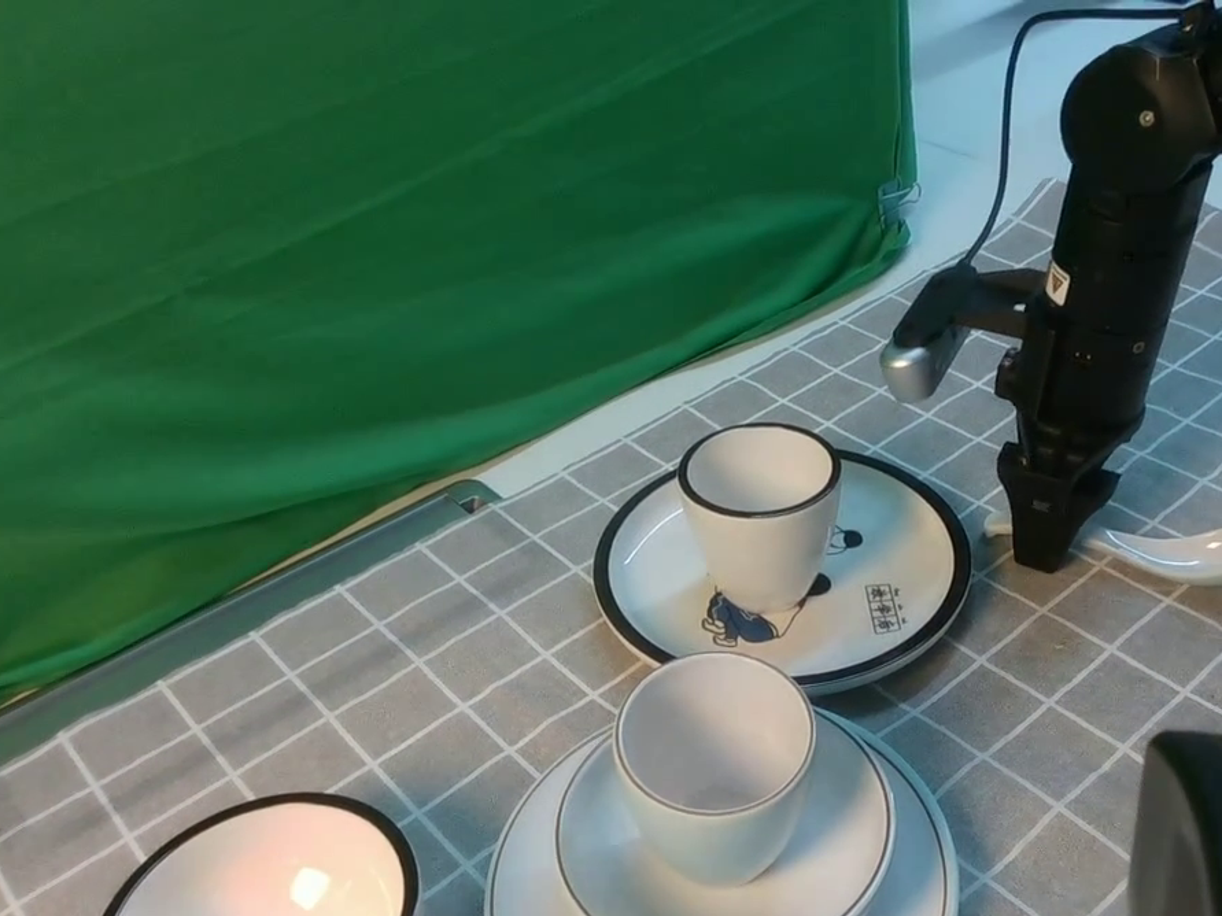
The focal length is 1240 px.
How much is the width of the cup @ (716,724), in millimeters?
Answer:
Somewhere near 69 millimetres.
